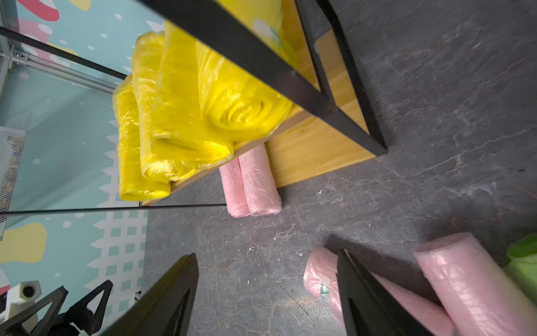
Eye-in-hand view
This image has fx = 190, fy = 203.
Input: Sorting the image centre and the yellow trash-bag roll @ (136, 188) by x descending, which comes first, the object or the centre?
Output: the centre
Input: A gripper sweeps horizontally across the image from the left edge to the right edge. Which does it pass first, the yellow trash-bag roll @ (136, 188) or the pale pink crinkly plastic roll @ (230, 170)?
Output: the yellow trash-bag roll
Input: Were the two exactly the same model, which would appear bigger in this gripper's view, the pale pink crinkly plastic roll @ (230, 170) or the yellow trash-bag roll @ (136, 188)?
Output: the yellow trash-bag roll
